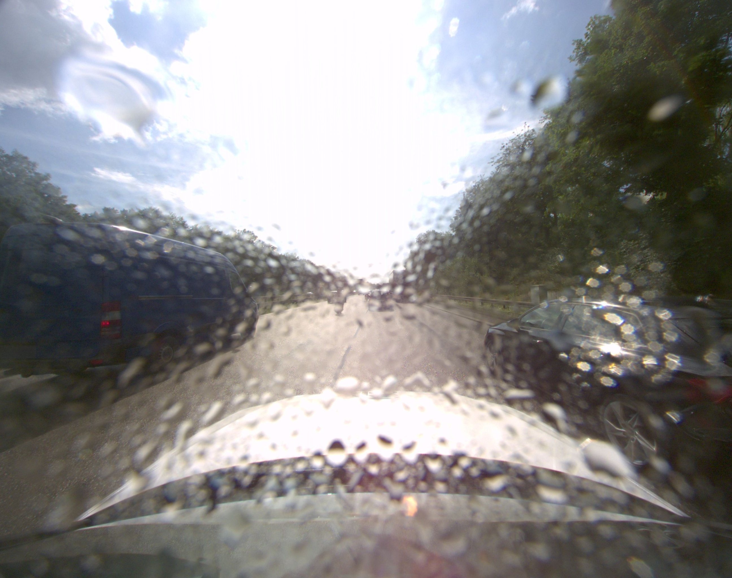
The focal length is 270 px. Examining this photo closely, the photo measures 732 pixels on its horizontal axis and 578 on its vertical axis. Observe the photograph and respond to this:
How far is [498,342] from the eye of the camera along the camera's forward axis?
4.78 metres

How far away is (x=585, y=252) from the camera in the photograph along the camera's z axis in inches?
709

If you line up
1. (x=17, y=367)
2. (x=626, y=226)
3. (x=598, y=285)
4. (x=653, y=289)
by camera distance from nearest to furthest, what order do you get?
(x=17, y=367)
(x=653, y=289)
(x=598, y=285)
(x=626, y=226)

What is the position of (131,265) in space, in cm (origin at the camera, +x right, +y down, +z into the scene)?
(-398, -37, 456)

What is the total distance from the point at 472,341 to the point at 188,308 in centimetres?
720

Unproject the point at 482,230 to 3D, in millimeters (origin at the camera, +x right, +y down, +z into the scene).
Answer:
(13798, -6959, 33944)

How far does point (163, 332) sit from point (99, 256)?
171 cm

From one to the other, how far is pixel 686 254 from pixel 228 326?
53.8 feet

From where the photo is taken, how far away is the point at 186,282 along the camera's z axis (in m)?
5.87

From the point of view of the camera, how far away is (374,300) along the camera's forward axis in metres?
20.0

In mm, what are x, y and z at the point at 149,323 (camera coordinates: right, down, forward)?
(-3869, 624, 4784)

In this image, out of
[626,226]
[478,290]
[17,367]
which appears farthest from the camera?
[478,290]

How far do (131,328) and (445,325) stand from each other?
998 centimetres

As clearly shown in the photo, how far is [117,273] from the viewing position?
14.0ft

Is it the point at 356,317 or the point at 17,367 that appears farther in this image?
the point at 356,317

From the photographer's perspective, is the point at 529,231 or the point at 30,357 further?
the point at 529,231

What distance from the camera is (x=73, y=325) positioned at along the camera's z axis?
371 cm

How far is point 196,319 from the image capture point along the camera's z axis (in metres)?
6.04

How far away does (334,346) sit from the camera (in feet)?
24.7

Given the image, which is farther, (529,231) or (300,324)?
(529,231)

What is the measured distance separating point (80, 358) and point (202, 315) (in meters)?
2.58

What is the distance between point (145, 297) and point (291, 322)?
28.2 ft

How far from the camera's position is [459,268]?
3967 centimetres
